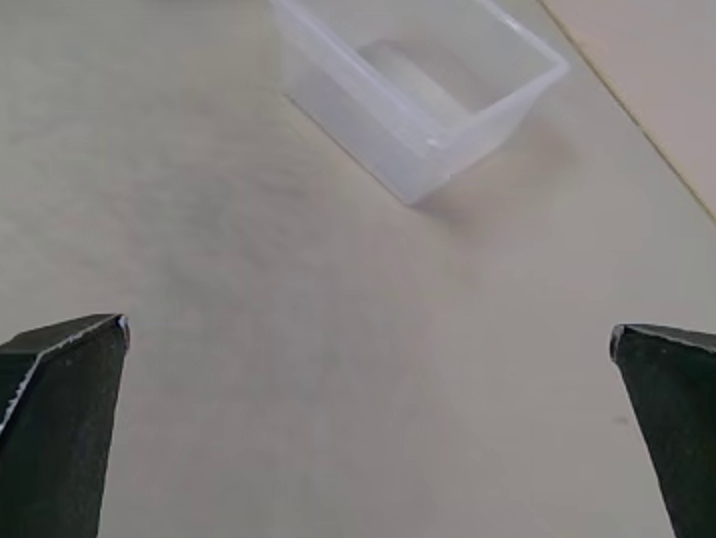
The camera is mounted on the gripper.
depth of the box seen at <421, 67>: 341 mm
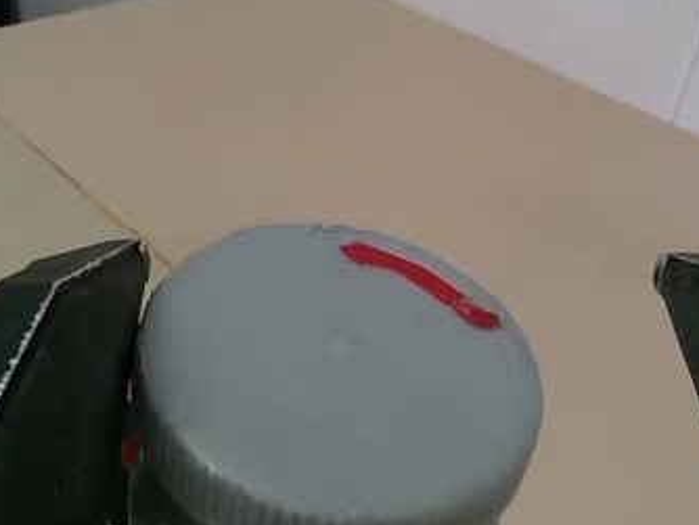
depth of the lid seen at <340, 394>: 80 mm
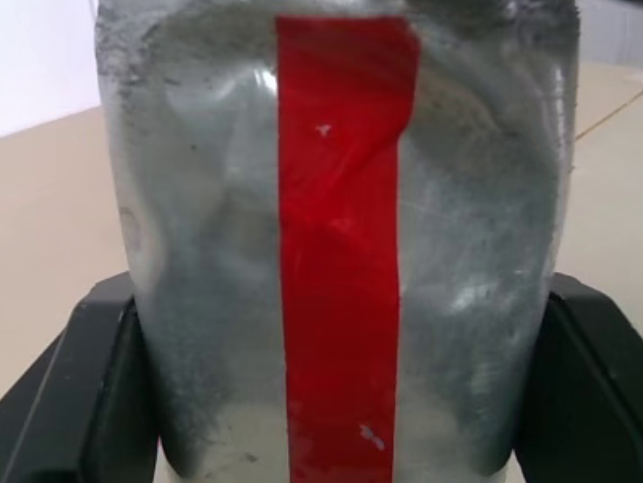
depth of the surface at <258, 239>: 62 mm
